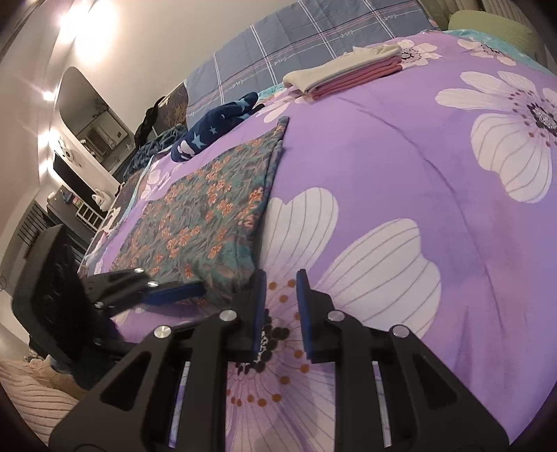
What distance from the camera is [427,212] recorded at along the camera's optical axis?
110 millimetres

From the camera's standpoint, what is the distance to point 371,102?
0.211 m

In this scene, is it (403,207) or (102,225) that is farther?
(102,225)

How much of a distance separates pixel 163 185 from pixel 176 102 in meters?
0.979

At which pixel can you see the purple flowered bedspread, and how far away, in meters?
[400, 139], 0.148 meters

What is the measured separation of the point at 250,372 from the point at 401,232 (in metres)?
0.135

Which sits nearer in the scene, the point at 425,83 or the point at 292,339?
the point at 292,339

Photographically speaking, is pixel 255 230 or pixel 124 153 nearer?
pixel 255 230

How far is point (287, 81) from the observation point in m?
0.445

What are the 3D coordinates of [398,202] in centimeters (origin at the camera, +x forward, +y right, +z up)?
(12.8, 8.1, 1.2)

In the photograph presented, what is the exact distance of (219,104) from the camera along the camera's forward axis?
101.1 centimetres

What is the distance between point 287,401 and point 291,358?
1.16 inches

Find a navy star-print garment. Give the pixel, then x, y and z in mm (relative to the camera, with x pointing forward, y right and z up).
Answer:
(216, 129), at (517, -168, 245)

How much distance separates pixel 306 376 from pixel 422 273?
0.089 metres

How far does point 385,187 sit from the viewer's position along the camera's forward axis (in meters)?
0.141

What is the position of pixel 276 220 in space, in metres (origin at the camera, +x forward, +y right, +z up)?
(0.188, -0.002, 0.000)

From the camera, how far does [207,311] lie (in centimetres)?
17.3

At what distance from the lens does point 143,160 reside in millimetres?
1158

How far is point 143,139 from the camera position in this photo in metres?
1.430
